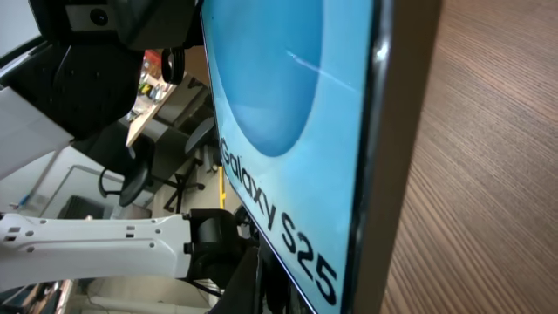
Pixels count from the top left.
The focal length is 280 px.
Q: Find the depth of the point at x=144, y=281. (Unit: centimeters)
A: 256.2 centimeters
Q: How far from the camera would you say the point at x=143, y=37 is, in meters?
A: 0.085 meters
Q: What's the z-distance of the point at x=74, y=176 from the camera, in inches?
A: 113.8 inches
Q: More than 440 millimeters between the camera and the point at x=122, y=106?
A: no
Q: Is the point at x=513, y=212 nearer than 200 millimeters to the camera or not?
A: no
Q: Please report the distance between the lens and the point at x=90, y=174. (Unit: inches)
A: 115.6 inches
